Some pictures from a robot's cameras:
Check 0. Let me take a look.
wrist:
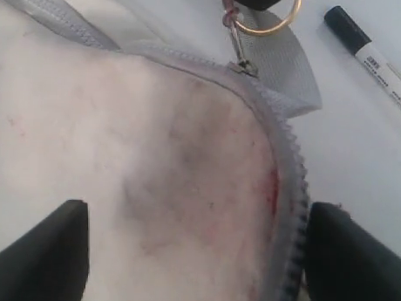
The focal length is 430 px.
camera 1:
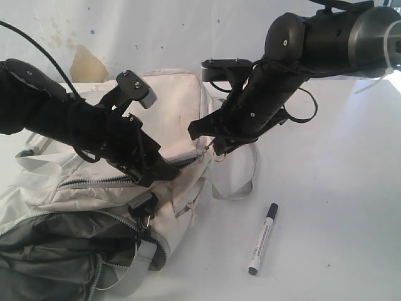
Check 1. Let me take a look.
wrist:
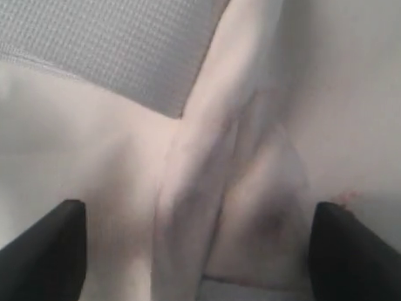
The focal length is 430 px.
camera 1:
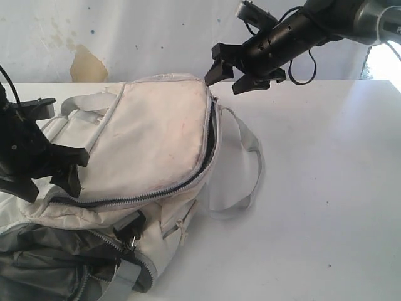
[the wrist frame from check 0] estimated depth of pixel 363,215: 25 cm
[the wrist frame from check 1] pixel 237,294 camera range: 12 cm
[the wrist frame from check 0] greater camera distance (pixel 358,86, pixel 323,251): pixel 358,86
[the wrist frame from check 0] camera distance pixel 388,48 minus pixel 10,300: 21 cm
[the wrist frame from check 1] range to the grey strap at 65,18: 10 cm
